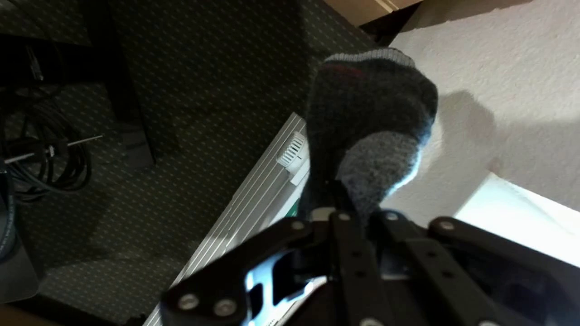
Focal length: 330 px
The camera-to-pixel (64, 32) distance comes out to 984 millimeters.
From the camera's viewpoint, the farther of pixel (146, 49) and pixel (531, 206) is pixel (146, 49).
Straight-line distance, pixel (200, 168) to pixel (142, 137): 210 millimeters.
